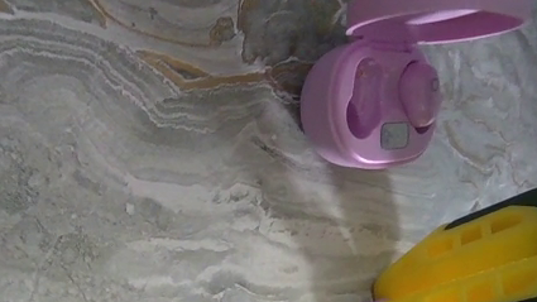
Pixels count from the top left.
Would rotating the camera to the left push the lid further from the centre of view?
Yes
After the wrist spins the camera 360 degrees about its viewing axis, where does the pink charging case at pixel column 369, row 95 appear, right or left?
Right
